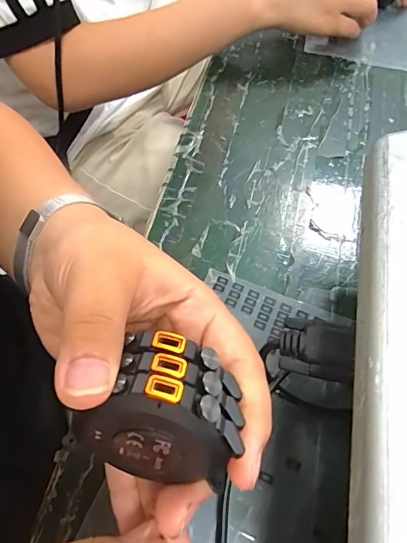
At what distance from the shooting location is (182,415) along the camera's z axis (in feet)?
0.398

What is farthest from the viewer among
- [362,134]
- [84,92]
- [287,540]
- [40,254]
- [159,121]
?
[159,121]

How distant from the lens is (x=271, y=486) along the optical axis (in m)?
0.241

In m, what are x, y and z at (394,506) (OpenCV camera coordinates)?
(0.058, 0.071, 0.130)

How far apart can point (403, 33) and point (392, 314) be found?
0.436m

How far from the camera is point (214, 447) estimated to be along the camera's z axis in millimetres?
130

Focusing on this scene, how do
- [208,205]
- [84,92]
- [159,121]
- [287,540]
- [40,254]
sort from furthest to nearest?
[159,121] > [84,92] > [208,205] > [287,540] > [40,254]

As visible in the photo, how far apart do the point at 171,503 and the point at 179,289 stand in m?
0.075

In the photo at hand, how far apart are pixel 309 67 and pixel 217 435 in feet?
1.325

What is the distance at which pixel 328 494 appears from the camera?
0.237m

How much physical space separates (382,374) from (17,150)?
24.8cm

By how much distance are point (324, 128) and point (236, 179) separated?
103 mm

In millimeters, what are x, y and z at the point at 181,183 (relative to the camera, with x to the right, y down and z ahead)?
(-18, -73, 343)

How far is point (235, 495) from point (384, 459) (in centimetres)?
12.6

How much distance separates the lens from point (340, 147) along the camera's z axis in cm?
36.7

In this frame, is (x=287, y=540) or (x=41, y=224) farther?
(x=287, y=540)

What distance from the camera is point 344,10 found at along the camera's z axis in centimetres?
38.7

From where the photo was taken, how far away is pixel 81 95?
42.7 centimetres

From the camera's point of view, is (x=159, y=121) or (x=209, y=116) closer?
(x=209, y=116)

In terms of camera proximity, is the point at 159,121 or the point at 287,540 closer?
the point at 287,540

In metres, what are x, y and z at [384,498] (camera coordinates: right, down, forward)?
(0.056, 0.070, 0.132)

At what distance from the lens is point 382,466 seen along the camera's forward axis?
13.7 centimetres

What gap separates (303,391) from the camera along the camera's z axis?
10.67 inches
